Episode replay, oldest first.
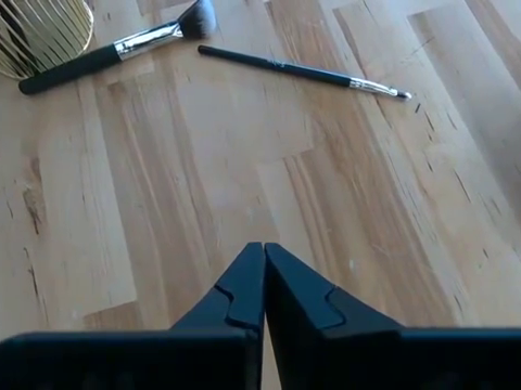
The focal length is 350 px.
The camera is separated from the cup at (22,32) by 20.9cm.
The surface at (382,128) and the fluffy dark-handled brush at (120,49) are 18.0cm apart.
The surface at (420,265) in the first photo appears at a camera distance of 20.4cm.
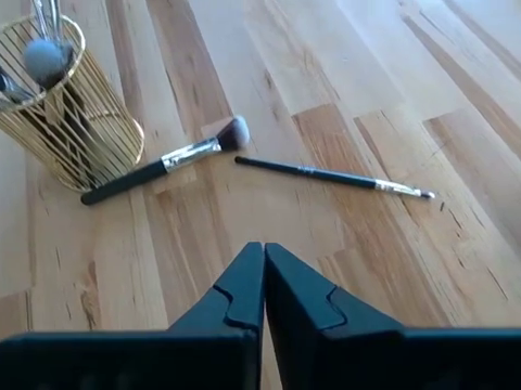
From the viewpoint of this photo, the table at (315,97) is 29.9cm away.
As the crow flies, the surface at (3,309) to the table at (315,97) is 28.6cm.
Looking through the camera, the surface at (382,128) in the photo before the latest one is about 22.8cm away.
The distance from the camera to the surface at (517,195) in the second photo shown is 24.8cm.
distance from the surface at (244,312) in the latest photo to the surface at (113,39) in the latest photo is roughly 37.4cm
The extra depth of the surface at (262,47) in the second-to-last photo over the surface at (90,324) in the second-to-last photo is 5.3cm.
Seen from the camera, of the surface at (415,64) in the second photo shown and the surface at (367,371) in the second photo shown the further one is the surface at (415,64) in the second photo shown.
